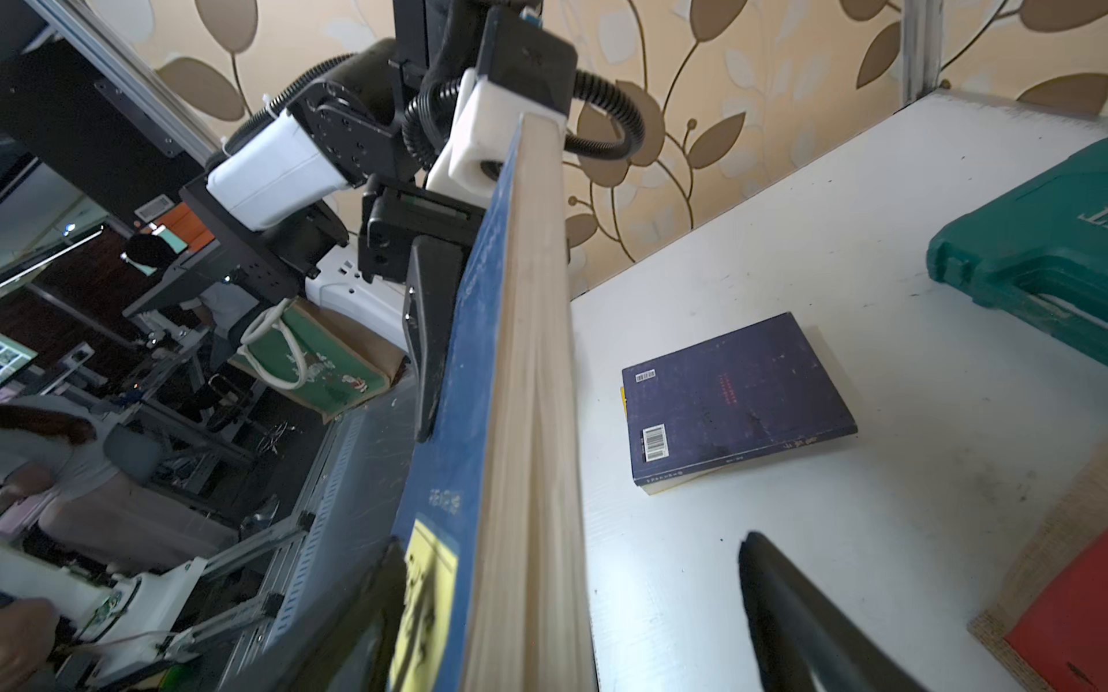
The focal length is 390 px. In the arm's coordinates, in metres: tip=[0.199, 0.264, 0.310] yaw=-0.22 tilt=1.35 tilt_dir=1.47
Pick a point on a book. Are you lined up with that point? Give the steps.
Book: at (740, 397)
Where the gripper would land if lowered straight down: below the picture
Gap right in the picture ~ 0.062 m
Gap up in the picture ~ 0.231 m
Picture right, in the arm's axes = (cos(yaw), sin(yaw)) = (cos(-0.22), sin(-0.22)) = (0.976, -0.218)
Picture up, in the arm's axes = (-sin(yaw), cos(yaw)) = (0.218, 0.976)
Move = gap right * picture right + gap up * picture up = 0.062 * (0.976, -0.218) + 0.231 * (0.218, 0.976) = (0.111, 0.212) m
Target = tip + move = (0.199, 0.264) + (0.111, 0.212) = (0.310, 0.476) m
Distance to move = sqrt(0.111**2 + 0.212**2) = 0.239 m
Lined up (within 0.02 m)? 0.239 >= 0.02, so no
